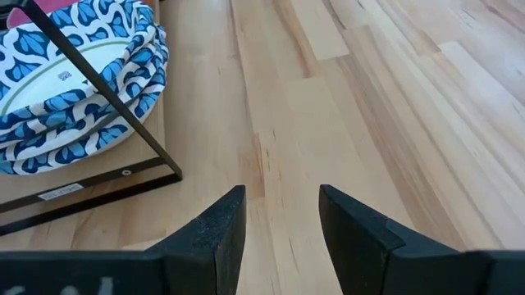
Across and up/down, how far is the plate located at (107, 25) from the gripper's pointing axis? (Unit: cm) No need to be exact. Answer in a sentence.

It's 17 cm left and 8 cm up in the gripper's frame.

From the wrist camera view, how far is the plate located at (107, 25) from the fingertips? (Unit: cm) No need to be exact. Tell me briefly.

My estimate: 28 cm.

